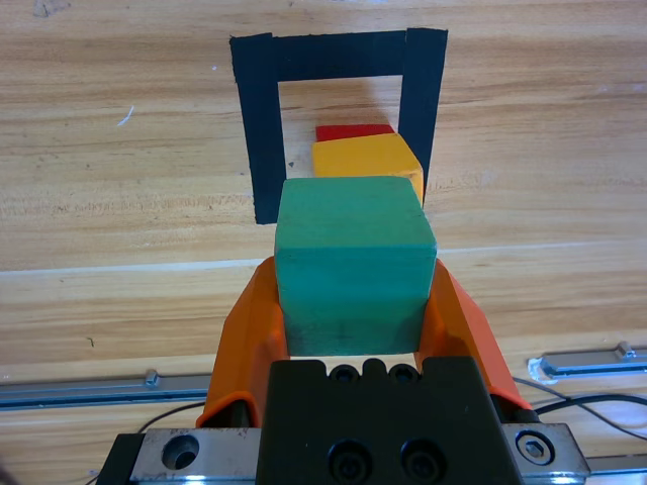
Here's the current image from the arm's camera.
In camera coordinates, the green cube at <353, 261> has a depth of 0.100 m.
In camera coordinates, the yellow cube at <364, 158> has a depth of 0.155 m.
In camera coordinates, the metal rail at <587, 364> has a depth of 0.322 m.
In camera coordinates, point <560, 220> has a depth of 0.253 m.
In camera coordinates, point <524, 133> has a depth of 0.218 m.
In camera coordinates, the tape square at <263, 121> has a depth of 0.207 m.
